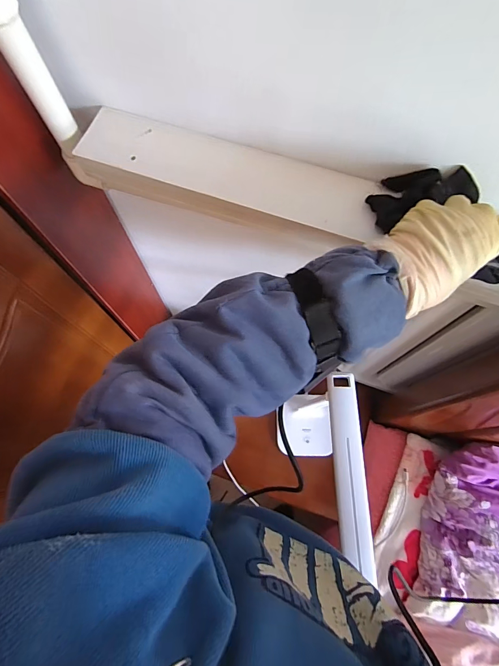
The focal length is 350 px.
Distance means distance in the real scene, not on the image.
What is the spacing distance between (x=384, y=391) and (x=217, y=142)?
67.6 centimetres

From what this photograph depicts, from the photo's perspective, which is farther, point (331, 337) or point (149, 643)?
point (331, 337)

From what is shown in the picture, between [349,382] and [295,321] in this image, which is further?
[349,382]

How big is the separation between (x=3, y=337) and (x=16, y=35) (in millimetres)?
378

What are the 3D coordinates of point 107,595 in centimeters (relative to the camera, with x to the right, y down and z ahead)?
(-5.9, 10.9, 14.6)

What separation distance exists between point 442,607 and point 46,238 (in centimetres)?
96.8

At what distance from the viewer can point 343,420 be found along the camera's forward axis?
53.2 centimetres

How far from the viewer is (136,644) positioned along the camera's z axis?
0.14m

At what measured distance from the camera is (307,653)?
8.13 inches

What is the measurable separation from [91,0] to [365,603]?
0.61 meters

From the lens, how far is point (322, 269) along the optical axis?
274mm

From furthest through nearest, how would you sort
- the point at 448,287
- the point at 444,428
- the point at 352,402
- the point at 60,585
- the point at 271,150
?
the point at 444,428 > the point at 352,402 > the point at 271,150 > the point at 448,287 > the point at 60,585

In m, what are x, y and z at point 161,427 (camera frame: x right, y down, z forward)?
(-0.054, 0.059, 0.216)

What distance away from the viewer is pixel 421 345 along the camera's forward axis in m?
0.63

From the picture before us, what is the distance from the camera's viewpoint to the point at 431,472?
773mm

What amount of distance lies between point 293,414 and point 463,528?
0.41m

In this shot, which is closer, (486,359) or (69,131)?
(69,131)

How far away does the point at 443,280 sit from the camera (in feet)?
0.97

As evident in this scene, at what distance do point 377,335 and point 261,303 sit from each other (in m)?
0.10

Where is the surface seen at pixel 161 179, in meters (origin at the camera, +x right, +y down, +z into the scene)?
(-0.103, -0.179, 0.408)

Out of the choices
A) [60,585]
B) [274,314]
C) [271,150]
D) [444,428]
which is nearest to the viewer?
[60,585]

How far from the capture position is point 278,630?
0.21 meters

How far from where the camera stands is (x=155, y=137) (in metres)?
0.43
